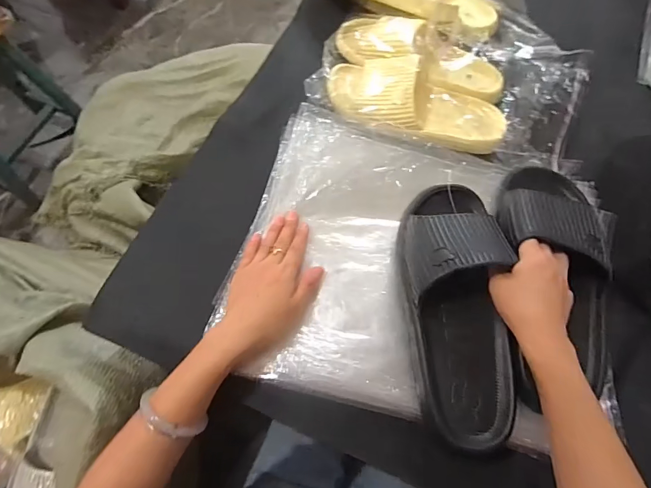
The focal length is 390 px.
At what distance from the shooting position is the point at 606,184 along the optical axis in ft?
1.627

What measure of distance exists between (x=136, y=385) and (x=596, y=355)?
0.495 metres

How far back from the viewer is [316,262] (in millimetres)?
444

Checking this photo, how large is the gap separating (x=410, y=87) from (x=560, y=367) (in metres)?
0.372

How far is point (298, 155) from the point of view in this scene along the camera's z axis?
45.9cm

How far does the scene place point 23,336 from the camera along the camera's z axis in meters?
0.456

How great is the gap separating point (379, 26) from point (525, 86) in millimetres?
241

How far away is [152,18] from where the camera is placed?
1809 mm

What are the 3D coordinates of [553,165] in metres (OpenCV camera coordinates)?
(0.313, -0.107, 0.530)

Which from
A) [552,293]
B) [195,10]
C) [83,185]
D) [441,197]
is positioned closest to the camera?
[552,293]

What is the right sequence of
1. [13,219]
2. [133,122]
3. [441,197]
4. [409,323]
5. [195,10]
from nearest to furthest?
1. [409,323]
2. [441,197]
3. [133,122]
4. [13,219]
5. [195,10]

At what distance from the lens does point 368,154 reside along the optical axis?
472mm

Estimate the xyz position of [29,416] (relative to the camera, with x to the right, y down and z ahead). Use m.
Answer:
(-0.384, 0.224, 0.500)

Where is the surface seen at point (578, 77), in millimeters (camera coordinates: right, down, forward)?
(373, -246, 569)

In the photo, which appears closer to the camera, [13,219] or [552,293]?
[552,293]

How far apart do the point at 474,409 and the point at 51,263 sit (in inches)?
27.32

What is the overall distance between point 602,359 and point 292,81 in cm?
52.1

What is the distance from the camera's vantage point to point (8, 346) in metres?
0.447

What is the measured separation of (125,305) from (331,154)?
0.292 metres

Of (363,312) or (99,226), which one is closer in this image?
(363,312)

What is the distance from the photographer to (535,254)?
0.379m

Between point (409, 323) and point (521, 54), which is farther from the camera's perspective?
point (521, 54)

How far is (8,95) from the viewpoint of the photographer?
5.888ft
